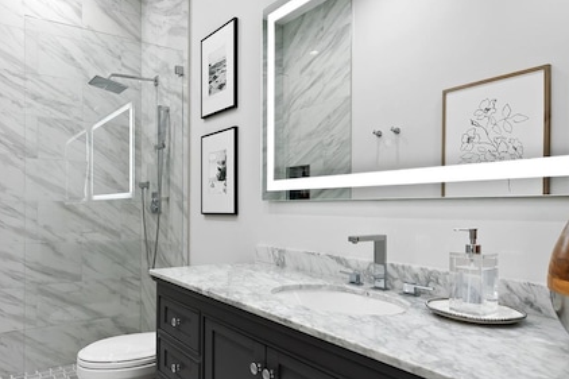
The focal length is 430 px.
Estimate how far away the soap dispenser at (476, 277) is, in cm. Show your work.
Edges: (474, 228), (474, 316)
Physical size ≈ 20.5 cm
Size in pixels = 316 - 228 = 88 px
Depth = focal length · physical size / size in pixels = 430 · 20.5 / 88 = 100.2 cm
